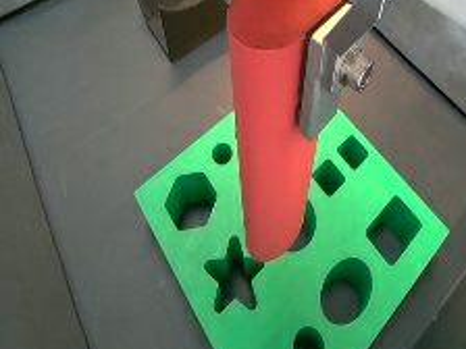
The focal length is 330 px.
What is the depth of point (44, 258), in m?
0.34
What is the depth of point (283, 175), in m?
0.17
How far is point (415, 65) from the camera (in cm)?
47.9
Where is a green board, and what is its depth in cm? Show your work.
Pixel: (306, 318)
Opposite edges: (201, 323), (389, 166)
Apparent size = sqrt((389 - 201)^2 + (323 - 166)^2) = 245 px
Actual size: about 22.7 cm
Depth = focal length * actual size / apparent size = 330 * 22.7 / 245 = 30.6 cm
